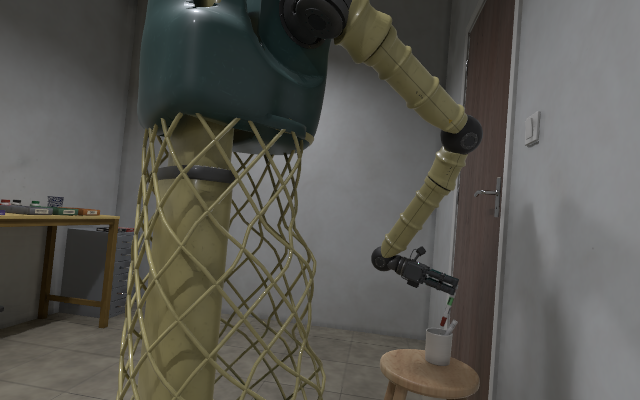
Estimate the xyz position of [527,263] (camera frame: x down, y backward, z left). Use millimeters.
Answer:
(184, -1085, -602)

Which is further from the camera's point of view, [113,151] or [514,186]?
[113,151]

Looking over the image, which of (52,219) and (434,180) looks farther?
(52,219)

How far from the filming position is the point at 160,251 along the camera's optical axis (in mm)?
864

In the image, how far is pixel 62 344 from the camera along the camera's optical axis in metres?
2.18

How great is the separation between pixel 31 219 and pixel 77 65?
1399 millimetres

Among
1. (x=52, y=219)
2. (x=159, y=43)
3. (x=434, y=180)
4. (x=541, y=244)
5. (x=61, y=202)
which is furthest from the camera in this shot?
(x=61, y=202)

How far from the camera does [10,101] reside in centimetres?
228.0

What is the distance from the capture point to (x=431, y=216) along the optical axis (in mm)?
2859

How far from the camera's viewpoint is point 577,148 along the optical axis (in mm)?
856

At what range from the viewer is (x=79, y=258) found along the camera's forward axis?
107.96 inches

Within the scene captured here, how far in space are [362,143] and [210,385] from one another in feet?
7.82

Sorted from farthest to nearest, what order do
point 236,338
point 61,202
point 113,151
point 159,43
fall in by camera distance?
point 113,151, point 61,202, point 236,338, point 159,43

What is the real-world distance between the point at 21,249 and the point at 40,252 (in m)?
0.15

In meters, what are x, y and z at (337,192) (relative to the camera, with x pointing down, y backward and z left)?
(-0.060, -2.979, -0.139)

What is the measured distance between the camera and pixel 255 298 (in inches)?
119.63

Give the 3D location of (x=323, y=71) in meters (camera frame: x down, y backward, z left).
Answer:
(-0.344, -1.000, -0.009)

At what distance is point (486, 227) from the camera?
1.52m

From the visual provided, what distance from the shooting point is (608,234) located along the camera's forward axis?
0.72 metres

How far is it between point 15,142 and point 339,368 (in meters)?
2.42

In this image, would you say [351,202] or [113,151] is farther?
[113,151]

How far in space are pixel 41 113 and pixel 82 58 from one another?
569mm

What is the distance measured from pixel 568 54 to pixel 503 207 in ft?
1.73
